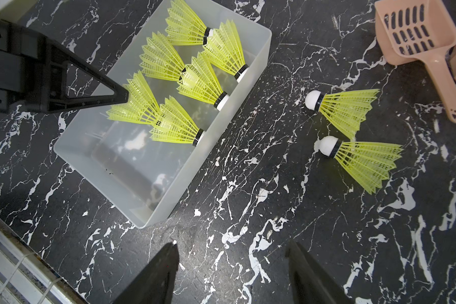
Relative to the neon yellow-green plastic shuttlecock @ x=163, y=64, is a leftward gripper move in the camera view a move away from or toward it?
A. toward
B. away from
A
Suppose someone nudged the neon yellow-green plastic shuttlecock @ x=163, y=64 closer to the gripper. In the camera's view, would it shift left or right?
A. left
B. right
B
